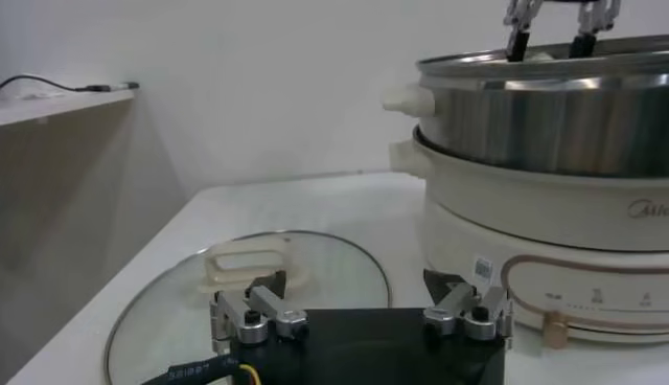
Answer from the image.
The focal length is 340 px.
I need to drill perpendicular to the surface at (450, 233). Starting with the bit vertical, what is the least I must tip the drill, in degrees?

88 deg

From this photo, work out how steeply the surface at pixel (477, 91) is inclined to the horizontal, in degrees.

85 deg

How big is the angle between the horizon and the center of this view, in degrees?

23 deg

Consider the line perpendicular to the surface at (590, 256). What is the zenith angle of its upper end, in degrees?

67 deg

